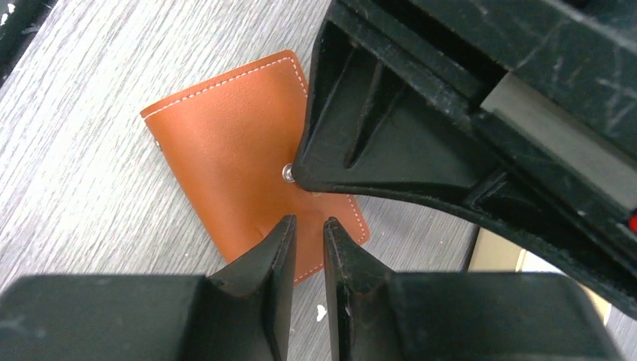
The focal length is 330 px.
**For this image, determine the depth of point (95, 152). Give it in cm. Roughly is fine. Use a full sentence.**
The estimated depth of point (95, 152) from the camera is 15cm.

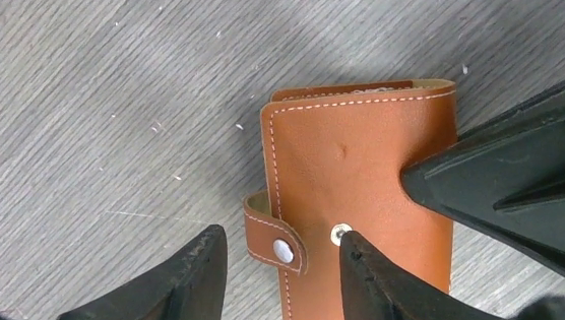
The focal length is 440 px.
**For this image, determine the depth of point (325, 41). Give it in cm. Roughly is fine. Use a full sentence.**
The estimated depth of point (325, 41) from the camera is 17cm.

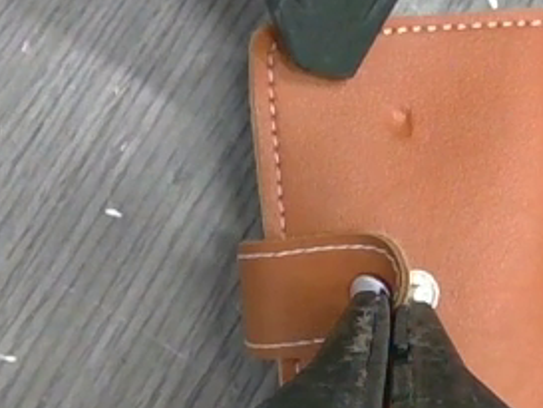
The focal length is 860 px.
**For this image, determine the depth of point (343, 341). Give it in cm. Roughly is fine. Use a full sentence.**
The estimated depth of point (343, 341) from the camera is 12cm.

